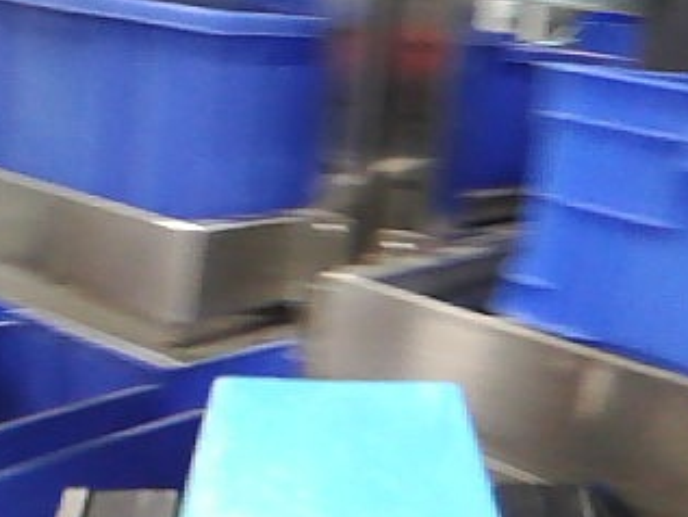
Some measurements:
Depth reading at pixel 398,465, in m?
about 0.108 m

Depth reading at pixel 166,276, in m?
about 0.775 m

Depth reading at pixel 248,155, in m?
about 0.800 m

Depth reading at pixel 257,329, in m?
about 0.843 m

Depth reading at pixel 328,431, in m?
about 0.113 m

